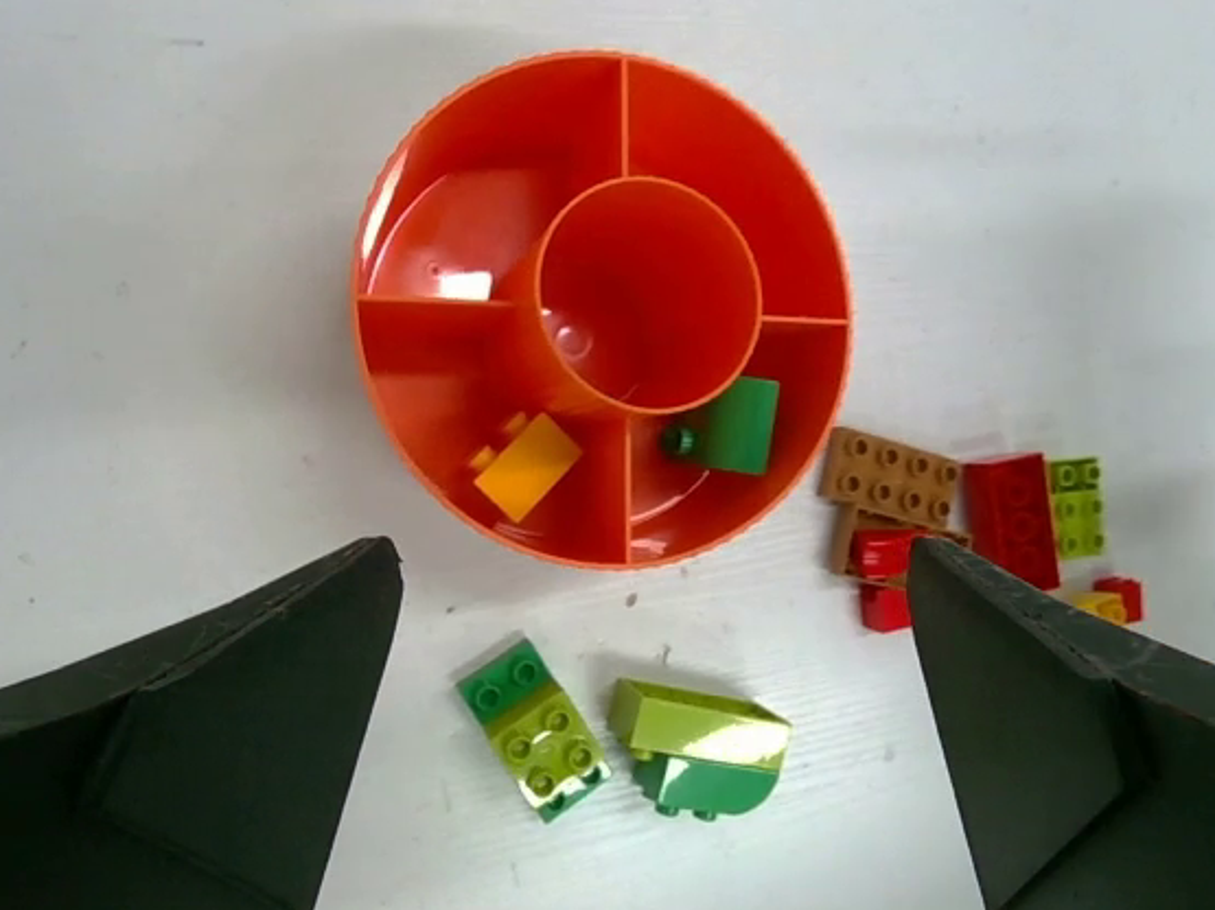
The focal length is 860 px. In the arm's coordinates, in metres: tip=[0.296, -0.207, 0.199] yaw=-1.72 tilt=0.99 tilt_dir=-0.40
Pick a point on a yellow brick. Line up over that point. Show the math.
Yellow brick: pixel (539, 456)
Going straight down, the gripper lands at: (535, 538)
Error right in the image: about 0.005 m
Error up in the image: about 0.025 m
Image right, in the arm's axes = (cos(yaw), sin(yaw)) = (cos(-1.72), sin(-1.72)) = (-0.149, -0.989)
Image up, in the arm's axes = (-sin(yaw), cos(yaw)) = (0.989, -0.149)
Move = error right * image right + error up * image up = 0.005 * (-0.149, -0.989) + 0.025 * (0.989, -0.149) = (0.024, -0.009) m
Target = tip + move = (0.296, -0.207) + (0.024, -0.009) = (0.320, -0.216) m
Distance to move = sqrt(0.024^2 + (-0.009)^2) = 0.026 m
Lined up before the move (within 0.02 m)? 0.026 >= 0.02, so no
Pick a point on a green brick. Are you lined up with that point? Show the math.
Green brick: pixel (515, 674)
Going straight down, the gripper lands at: (535, 538)
Error right in the image: about 0.007 m (as if seen from straight overhead; perspective puts the point's pixel left of the landing spot)
Error up in the image: about -0.053 m
Image right, in the arm's axes = (cos(yaw), sin(yaw)) = (cos(-1.72), sin(-1.72)) = (-0.149, -0.989)
Image up, in the arm's axes = (-sin(yaw), cos(yaw)) = (0.989, -0.149)
Move = error right * image right + error up * image up = 0.007 * (-0.149, -0.989) + (-0.053) * (0.989, -0.149) = (-0.053, 0.001) m
Target = tip + move = (0.296, -0.207) + (-0.053, 0.001) = (0.243, -0.206) m
Distance to move = sqrt((-0.053)^2 + 0.001^2) = 0.053 m
Lined up (within 0.02 m)? 0.053 >= 0.02, so no
